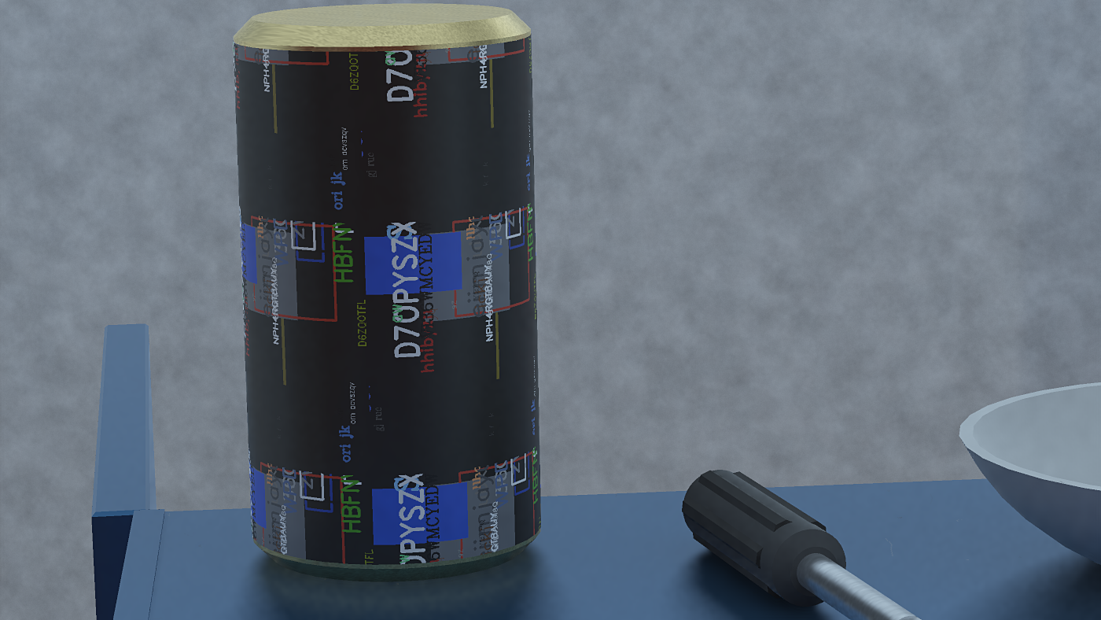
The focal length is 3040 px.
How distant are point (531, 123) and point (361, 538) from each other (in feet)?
0.324

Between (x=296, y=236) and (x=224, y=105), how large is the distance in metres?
3.714

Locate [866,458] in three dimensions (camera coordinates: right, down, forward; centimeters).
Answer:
(44.3, 20.8, 425.7)

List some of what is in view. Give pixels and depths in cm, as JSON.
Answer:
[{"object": "screwdriver", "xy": [778, 547], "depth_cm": 63.5}]

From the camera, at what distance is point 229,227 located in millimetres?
4368

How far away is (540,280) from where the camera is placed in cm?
429.7

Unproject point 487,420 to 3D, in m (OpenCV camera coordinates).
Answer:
(-0.014, 0.024, 0.665)

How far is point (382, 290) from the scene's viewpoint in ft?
2.137

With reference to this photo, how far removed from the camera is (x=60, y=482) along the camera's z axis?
448.8 centimetres

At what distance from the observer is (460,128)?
0.650 m

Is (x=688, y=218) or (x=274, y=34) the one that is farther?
(x=688, y=218)

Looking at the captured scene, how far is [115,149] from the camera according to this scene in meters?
4.378

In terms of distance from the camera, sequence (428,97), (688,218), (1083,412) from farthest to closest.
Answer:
(688,218) → (1083,412) → (428,97)

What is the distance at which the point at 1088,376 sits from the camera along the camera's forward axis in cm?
417.8

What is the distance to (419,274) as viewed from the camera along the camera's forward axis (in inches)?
25.66

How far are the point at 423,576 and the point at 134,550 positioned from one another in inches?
2.91

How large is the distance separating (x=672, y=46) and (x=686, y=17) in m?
0.044

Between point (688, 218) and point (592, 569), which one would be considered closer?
point (592, 569)
